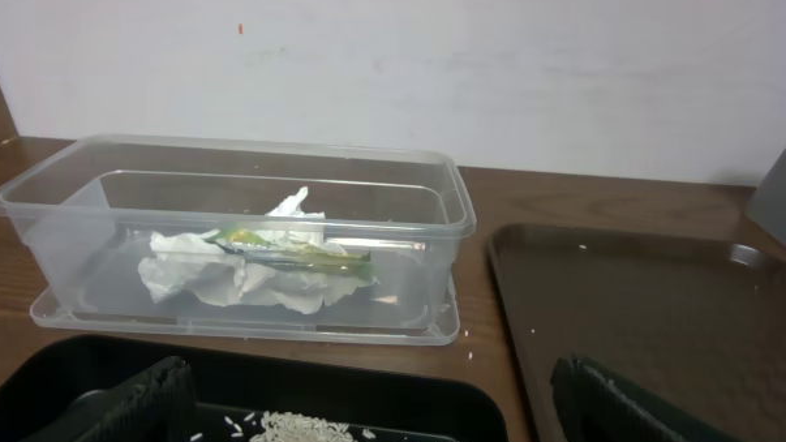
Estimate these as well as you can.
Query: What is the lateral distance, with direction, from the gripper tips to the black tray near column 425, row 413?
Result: 3.2 centimetres right, roughly.
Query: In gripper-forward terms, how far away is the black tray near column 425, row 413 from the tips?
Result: Looks like 10.5 centimetres.
